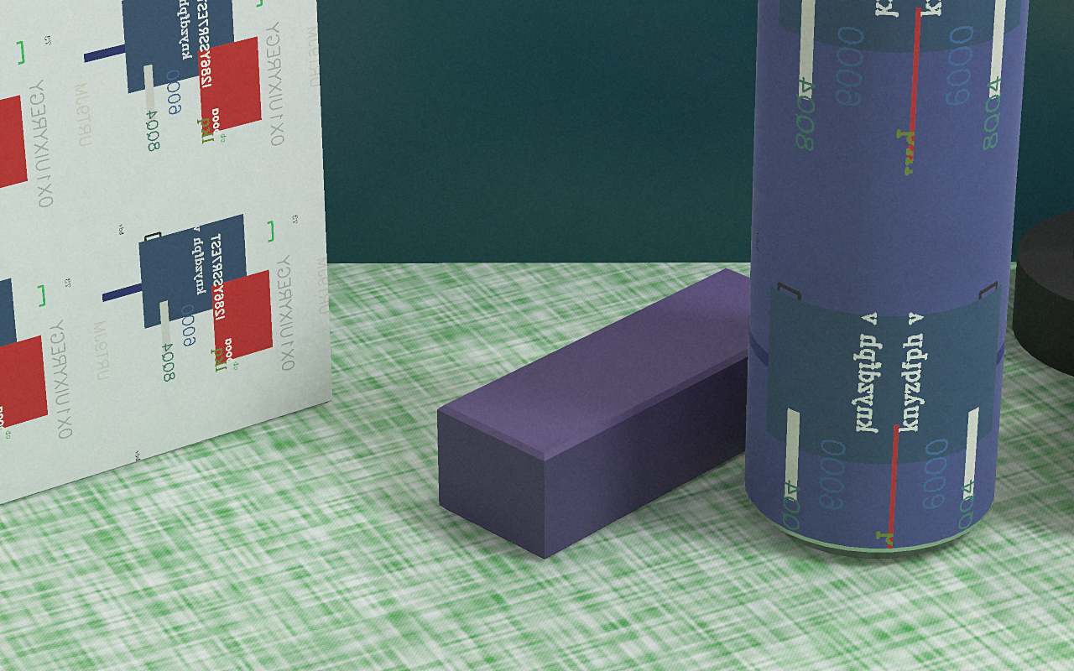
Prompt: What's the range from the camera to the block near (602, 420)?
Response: about 67 cm

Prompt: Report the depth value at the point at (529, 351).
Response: about 75 cm

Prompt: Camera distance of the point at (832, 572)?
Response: about 66 cm

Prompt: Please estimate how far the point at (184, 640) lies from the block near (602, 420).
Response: about 10 cm

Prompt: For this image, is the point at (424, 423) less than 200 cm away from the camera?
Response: yes

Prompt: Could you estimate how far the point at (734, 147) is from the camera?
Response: about 78 cm

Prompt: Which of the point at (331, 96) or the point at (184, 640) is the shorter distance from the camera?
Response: the point at (184, 640)

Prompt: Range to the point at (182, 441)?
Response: about 71 cm

